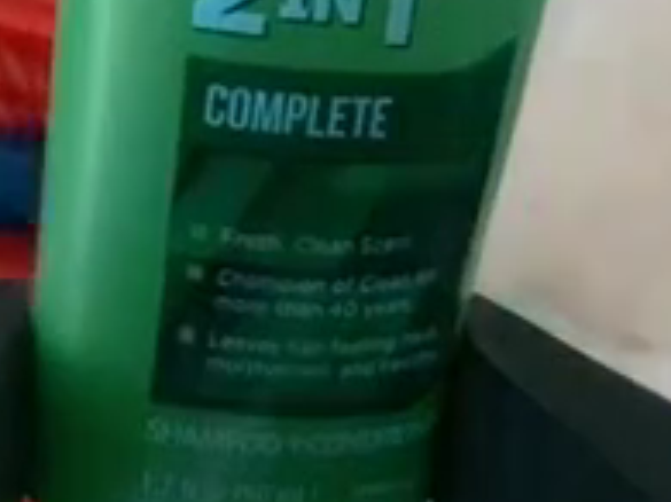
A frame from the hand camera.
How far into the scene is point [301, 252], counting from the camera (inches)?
3.3 in.
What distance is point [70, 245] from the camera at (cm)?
8.6 cm.
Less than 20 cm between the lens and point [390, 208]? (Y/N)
Y.
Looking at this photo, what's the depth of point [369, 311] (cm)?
8.8 cm.
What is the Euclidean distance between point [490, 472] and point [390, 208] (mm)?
22 mm.
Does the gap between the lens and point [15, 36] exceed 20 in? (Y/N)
N.
